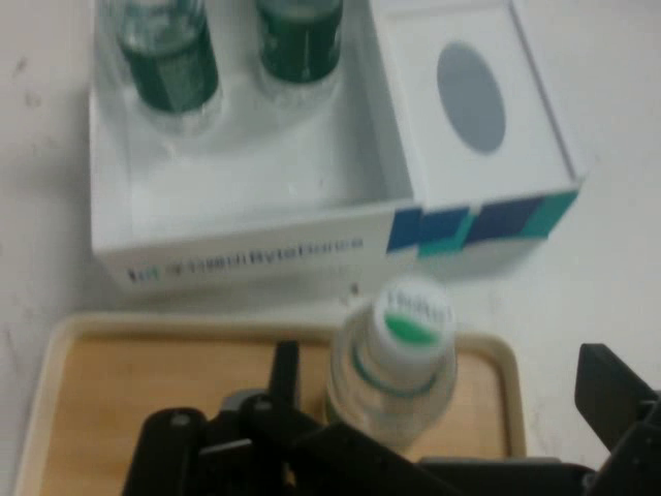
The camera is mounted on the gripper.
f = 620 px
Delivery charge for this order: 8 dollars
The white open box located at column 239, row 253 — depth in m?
0.393 m

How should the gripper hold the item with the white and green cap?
Gently around its sides, keeping it upright.

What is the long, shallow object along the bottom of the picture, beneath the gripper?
It is a light brown, wood-coloured tray.

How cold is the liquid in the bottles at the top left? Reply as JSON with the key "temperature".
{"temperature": "can't tell from the photo"}

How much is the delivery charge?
8 dollars

